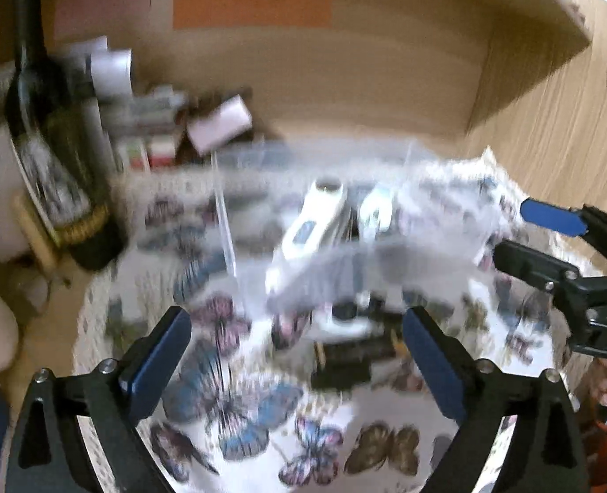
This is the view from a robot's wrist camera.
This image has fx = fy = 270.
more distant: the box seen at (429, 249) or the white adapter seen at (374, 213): the white adapter
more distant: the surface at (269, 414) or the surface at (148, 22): the surface at (148, 22)
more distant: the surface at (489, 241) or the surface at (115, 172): the surface at (489, 241)
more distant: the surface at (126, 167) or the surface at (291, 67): the surface at (291, 67)
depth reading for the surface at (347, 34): 287 mm
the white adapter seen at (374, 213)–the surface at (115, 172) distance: 279 mm
